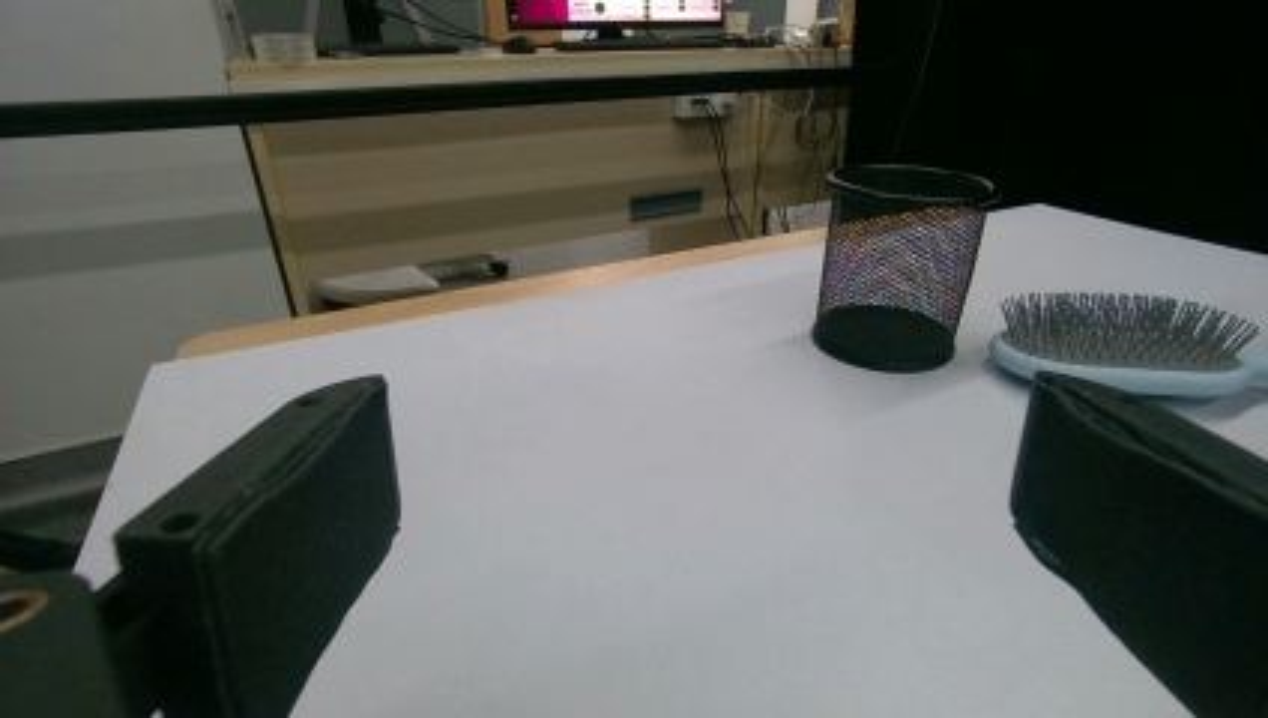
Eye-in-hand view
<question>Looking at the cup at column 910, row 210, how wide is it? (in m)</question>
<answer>0.076 metres</answer>
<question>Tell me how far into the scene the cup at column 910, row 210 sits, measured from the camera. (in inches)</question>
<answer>12.7 inches</answer>
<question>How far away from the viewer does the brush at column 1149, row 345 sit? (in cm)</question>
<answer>34.2 centimetres</answer>
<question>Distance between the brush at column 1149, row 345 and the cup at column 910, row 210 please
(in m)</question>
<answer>0.153 metres</answer>
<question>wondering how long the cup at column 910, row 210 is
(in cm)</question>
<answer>12.0 centimetres</answer>
